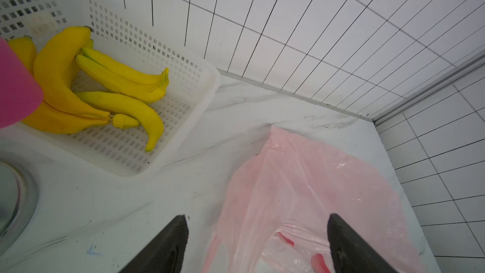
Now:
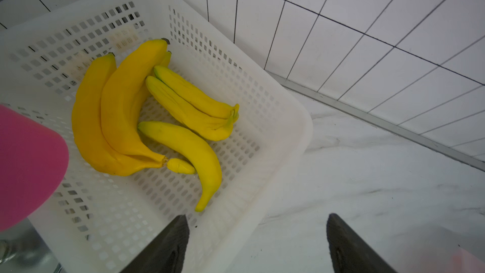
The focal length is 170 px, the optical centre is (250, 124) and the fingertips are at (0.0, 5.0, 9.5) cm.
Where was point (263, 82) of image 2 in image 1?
[183, 53]
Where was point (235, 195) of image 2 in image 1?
[176, 136]
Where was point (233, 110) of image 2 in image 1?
[163, 74]
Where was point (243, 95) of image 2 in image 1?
[169, 67]
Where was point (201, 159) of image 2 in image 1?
[143, 113]
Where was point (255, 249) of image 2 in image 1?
[198, 168]
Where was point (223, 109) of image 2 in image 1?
[154, 78]
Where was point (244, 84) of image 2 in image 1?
[169, 58]
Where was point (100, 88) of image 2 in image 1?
[29, 62]
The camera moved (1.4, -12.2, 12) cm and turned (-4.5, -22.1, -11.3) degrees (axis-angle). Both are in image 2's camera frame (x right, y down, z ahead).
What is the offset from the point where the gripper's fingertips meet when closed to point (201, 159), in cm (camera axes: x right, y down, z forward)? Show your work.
Same point in image 1: (143, 113)
Lens distortion: small
With the camera's turn undone = (143, 113) rotated by (4.5, 22.1, 11.3) degrees = (223, 90)
Disparity in y = 90 − 159 = -69 px
Pixels from centre = 90 − 124 = -34 px
Depth = (focal length × move down − pixels from centre × move ahead) / disparity = (170 × (-12.2) − (-34) × 12) / (-69) = (-2074 − (-408)) / (-69) = -1666 / (-69) = 24.1 cm
Right of the camera ≈ -6.9 cm
Down from the camera ≈ 4.6 cm
Offset = (right, down, depth) − fingertips = (-6.9, 4.6, 24.1) − (0.0, 5.0, 9.5) = (-6.9, -0.4, 14.6) cm
Would the fingertips close on that exact spot? no
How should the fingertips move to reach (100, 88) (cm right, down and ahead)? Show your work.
Same point in image 1: (29, 62)
Lens distortion: small
With the camera's turn undone = (29, 62) rotated by (4.5, 22.1, 11.3) degrees = (158, 41)
Disparity in x = 158 − 100 = 58 px
Pixels from centre = 158 − 250 = -92 px
Depth = (focal length × move right − pixels from centre × move ahead) / disparity = (170 × 1.4 − (-92) × 12) / 58 = (238 − (-1104)) / 58 = 1342 / 58 = 23.1 cm
Right of the camera ≈ -20.5 cm
Down from the camera ≈ -4.6 cm
Offset = (right, down, depth) − fingertips = (-20.5, -4.6, 23.1) − (0.0, 5.0, 9.5) = (-20.5, -9.6, 13.6) cm
Would the fingertips close on that exact spot? no
